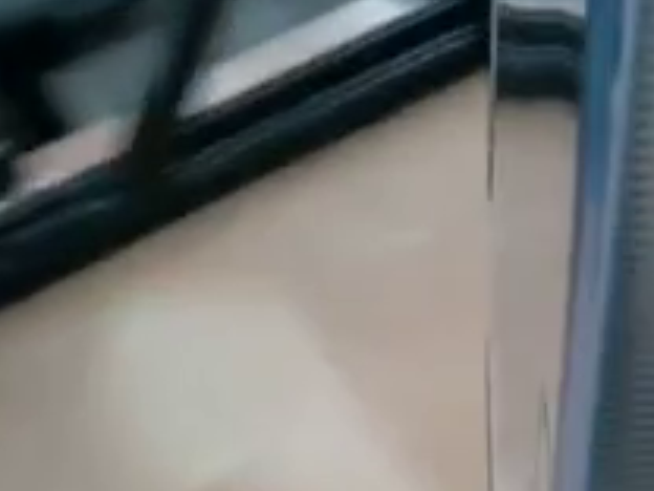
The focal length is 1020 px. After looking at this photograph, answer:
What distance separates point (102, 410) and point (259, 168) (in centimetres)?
18.0

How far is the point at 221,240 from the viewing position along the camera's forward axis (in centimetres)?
56.6

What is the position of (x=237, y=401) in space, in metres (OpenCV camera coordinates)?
(-0.038, 0.069, 0.446)

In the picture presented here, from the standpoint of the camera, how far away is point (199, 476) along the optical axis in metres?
0.41

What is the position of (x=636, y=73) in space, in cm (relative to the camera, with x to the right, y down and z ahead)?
(1.6, -0.9, 5.2)

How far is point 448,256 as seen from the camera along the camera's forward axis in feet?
1.61

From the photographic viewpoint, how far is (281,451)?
0.41m

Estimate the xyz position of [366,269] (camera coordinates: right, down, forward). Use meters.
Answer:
(0.020, 0.013, 0.501)

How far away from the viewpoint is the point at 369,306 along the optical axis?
0.47m

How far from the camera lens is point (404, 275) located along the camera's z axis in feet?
1.60

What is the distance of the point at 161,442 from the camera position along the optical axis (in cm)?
43.8

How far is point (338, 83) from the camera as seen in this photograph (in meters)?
0.59

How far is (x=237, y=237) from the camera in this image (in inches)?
22.23

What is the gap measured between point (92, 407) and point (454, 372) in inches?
6.75

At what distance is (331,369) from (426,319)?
4.8 centimetres
